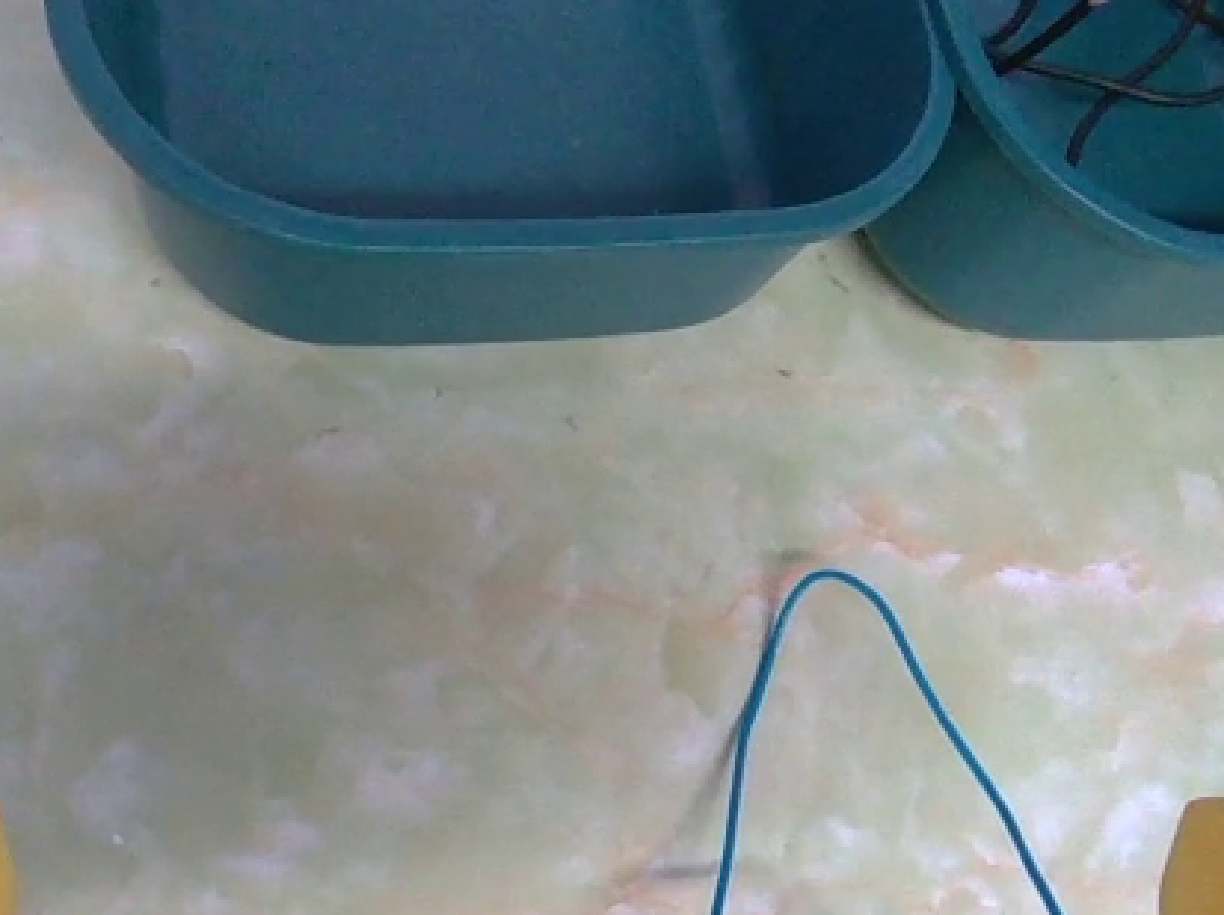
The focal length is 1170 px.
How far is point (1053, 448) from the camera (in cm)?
27.8
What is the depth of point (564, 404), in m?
0.250
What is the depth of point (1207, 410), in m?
0.295
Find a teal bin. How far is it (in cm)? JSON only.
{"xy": [475, 22], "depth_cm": 27.7}
